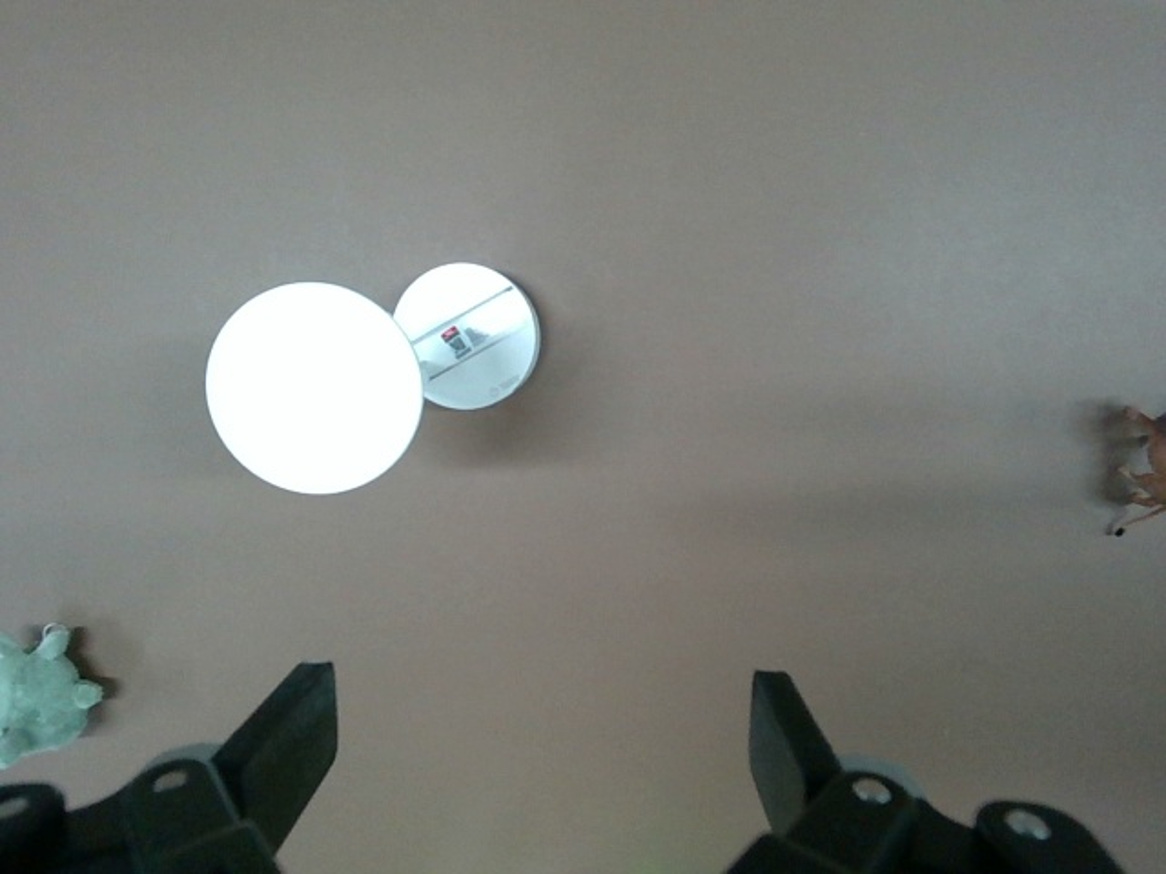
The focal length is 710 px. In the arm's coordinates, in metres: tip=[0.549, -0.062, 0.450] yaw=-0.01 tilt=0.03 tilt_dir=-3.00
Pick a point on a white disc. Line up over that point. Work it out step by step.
White disc: pixel (314, 374)
Where the gripper would land: (595, 467)
Offset right in the image ≈ -0.149 m
Offset up in the image ≈ 0.082 m
Image right, in the arm's axes = (cos(yaw), sin(yaw)) = (cos(-0.01), sin(-0.01)) = (1.000, -0.010)
Image up, in the arm's axes = (-sin(yaw), cos(yaw)) = (0.010, 1.000)
Move = offset right × image right + offset up × image up = -0.149 × (1.000, -0.010) + 0.082 × (0.010, 1.000) = (-0.148, 0.083) m
Goal = tip + move = (0.549, -0.062) + (-0.148, 0.083) = (0.401, 0.021) m
Distance to move = √((-0.148)² + 0.083²) = 0.170 m
Lined up before the move (within 0.02 m)? 0.170 ≥ 0.02, so no
